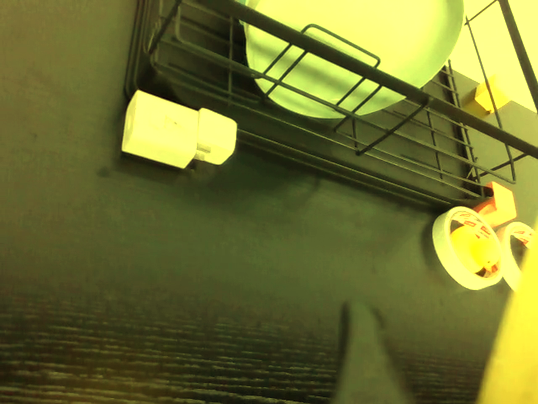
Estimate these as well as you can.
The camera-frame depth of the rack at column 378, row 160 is fifty-six centimetres.
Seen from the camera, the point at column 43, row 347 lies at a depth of thirty-two centimetres.
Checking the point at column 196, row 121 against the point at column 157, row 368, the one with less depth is the point at column 157, row 368.
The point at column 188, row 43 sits forty-one centimetres from the camera.
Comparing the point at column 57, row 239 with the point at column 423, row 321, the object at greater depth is the point at column 423, row 321.
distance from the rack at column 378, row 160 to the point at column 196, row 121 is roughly twenty-two centimetres
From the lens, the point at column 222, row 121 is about forty-five centimetres away.
